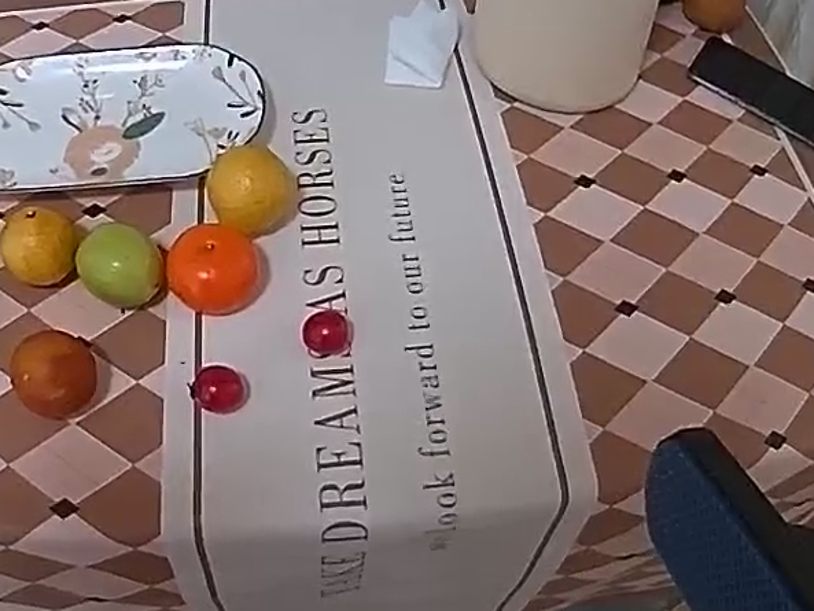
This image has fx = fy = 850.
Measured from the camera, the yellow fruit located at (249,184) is 59 cm away.
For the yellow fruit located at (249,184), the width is 7 cm.
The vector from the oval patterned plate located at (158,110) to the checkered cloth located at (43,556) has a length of 37 cm.
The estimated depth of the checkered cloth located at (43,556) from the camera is 48 cm.
